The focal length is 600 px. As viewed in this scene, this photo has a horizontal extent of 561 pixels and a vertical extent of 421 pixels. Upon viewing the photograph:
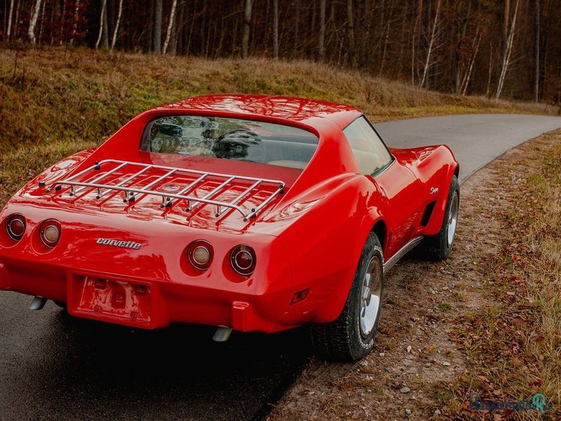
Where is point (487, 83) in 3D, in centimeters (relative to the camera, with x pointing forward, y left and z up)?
(4775, -1644, 1004)

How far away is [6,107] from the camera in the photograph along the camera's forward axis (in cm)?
1119

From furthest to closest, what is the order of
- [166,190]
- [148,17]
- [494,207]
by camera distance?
[148,17] > [494,207] > [166,190]

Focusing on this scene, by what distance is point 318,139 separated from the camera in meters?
3.69

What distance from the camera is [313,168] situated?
3.35 meters

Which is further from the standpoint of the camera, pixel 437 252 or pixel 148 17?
pixel 148 17

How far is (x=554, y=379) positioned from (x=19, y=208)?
2911mm

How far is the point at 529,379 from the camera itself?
3.18 m

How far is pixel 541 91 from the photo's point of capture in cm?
5228

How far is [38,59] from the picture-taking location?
14305mm

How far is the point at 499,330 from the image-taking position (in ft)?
12.6

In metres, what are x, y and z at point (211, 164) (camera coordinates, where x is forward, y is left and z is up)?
(3.72, 0.43, 0.28)

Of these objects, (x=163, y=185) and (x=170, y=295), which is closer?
(x=170, y=295)

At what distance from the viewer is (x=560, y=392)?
3.04 meters

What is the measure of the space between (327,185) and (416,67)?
143ft

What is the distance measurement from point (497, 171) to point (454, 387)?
282 inches

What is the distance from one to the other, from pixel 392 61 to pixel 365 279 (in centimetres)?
4230

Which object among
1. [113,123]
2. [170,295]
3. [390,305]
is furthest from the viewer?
[113,123]

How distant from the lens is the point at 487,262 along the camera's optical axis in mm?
5258

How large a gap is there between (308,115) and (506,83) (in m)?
48.7

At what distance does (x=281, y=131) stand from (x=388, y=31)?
36.4m

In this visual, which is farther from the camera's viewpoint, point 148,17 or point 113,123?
point 148,17

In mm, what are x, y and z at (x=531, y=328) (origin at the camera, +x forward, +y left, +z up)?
(3871, -1612, -755)
